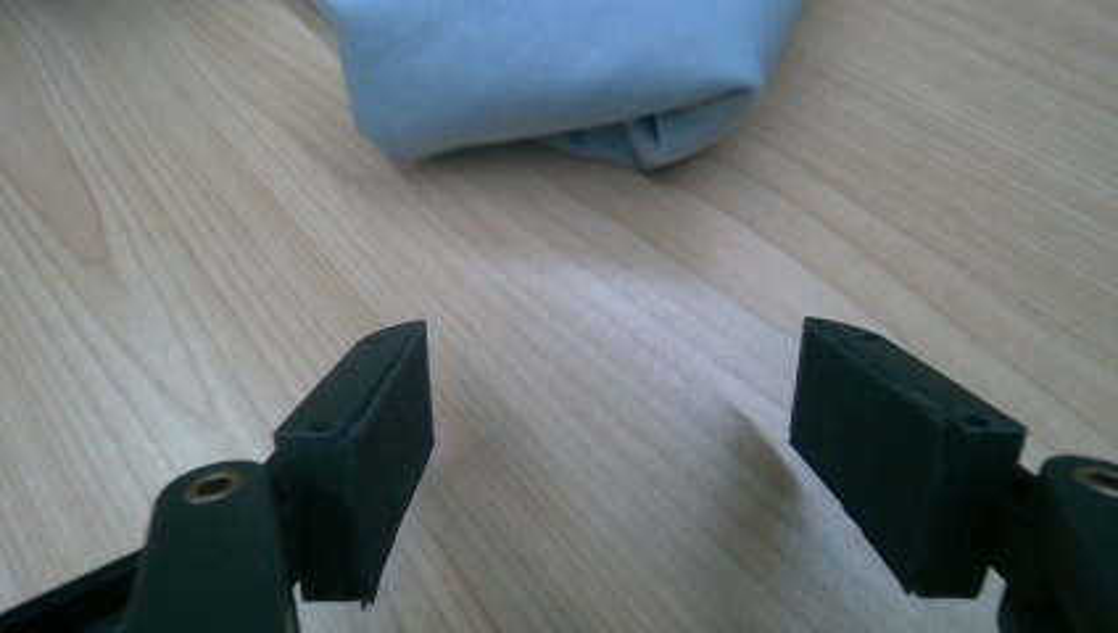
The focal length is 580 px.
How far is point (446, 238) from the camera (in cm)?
13.3
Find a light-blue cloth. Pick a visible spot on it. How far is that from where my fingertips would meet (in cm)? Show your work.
Where the fingertips would meet: pixel (603, 349), depth ≈ 11.2 cm
Light-blue cloth: pixel (623, 80), depth ≈ 11.0 cm
Forward = object depth − fingertip depth = 11.0 − 11.2 = -0.2 cm
Right of the fingertips ≈ 0.4 cm
Down from the fingertips ≈ -5.2 cm
Straight-line distance = √(forward² + right² + down²) = √((-0.2)² + 0.4² + (-5.2)²) = 5.2 cm
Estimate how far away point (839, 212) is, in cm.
13.5
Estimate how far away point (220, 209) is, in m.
0.14
